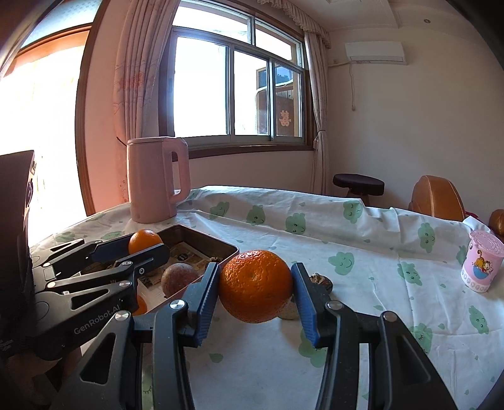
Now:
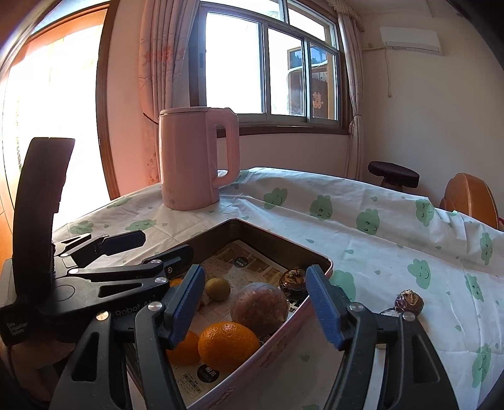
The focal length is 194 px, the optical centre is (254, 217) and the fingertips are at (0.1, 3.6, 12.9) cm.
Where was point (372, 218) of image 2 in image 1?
[299, 221]
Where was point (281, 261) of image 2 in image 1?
[211, 255]
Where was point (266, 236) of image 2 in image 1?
[203, 238]
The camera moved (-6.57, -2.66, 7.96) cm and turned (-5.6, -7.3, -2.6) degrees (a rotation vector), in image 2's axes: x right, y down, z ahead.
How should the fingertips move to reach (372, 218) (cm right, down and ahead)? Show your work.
Match in image 1: (299, 221)
Lens distortion: too large to triangulate
Depth by eye ~ 29.3 cm
Right of the camera ~ 20.7 cm
Down from the camera ~ 0.2 cm
From the fingertips = (right, down, depth) - fingertips = (20.7, 0.2, 29.3) - (0.1, 3.6, 12.9) = (20.6, -3.4, 16.4) cm
Would closing now pinch that exact spot? no
